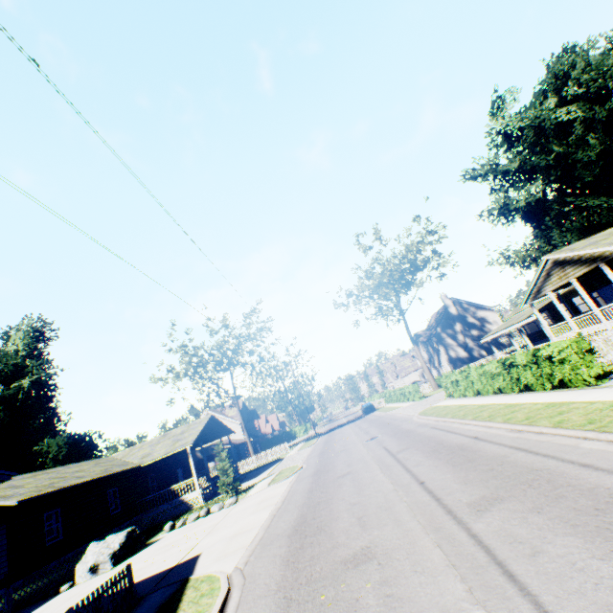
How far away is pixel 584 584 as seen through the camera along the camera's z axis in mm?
3434

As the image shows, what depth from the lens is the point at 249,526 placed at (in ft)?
37.9

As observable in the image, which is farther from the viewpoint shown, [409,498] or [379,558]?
[409,498]

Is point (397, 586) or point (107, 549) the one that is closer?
point (397, 586)

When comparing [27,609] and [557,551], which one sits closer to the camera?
[557,551]

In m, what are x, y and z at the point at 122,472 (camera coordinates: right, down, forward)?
(-14.30, 12.89, 23.77)

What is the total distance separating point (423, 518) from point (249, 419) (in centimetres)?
5895

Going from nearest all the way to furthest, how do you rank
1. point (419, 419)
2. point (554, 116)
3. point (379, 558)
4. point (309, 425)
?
point (379, 558)
point (419, 419)
point (554, 116)
point (309, 425)

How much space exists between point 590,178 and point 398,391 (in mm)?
40875

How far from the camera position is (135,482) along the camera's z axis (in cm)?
2475

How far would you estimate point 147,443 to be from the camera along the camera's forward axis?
95.8ft

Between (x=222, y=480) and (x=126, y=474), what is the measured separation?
9.19m

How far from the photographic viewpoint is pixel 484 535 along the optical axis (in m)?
5.07

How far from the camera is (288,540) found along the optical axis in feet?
27.8

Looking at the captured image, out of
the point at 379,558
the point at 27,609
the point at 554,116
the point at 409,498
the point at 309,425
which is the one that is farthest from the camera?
the point at 309,425

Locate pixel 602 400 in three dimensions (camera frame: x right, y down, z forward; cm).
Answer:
(852, 271, 881)

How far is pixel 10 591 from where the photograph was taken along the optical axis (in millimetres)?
14266

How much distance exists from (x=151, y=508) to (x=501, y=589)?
96.7 feet

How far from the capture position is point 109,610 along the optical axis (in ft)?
25.0

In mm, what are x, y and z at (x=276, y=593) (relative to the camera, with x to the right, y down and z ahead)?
(-596, 5663, 6051)

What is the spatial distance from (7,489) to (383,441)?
70.2 feet

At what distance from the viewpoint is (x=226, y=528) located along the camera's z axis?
12.8 meters

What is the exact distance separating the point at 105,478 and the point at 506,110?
67.8 metres
